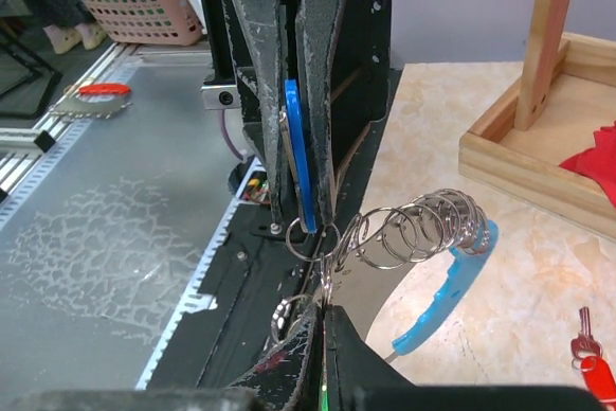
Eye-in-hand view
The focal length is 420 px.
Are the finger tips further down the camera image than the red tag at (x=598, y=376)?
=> no
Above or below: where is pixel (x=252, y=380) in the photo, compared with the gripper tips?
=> below
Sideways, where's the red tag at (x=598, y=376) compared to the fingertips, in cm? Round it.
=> right: 22
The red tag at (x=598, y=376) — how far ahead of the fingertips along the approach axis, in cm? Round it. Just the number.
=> 6
